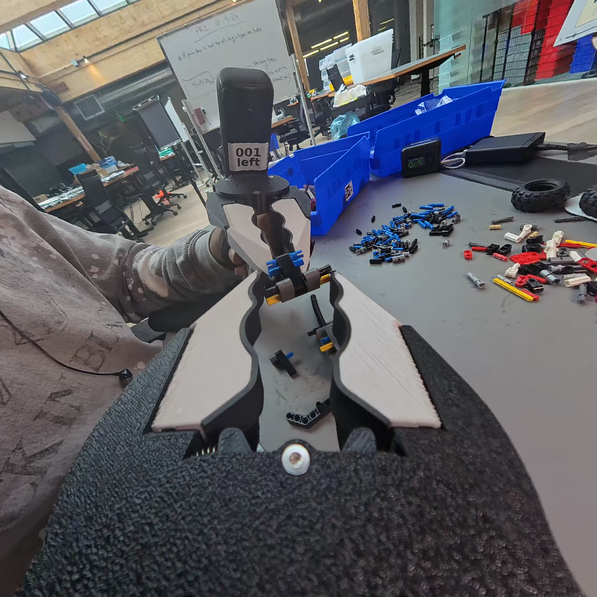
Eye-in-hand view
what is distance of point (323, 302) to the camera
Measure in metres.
0.331 metres.
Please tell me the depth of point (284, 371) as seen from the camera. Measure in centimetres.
26.5 centimetres.
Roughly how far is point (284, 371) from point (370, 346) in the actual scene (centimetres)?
19.5 centimetres.
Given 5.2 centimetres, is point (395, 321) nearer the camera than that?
No.
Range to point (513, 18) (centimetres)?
358.8 centimetres.
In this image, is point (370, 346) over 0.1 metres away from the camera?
No.
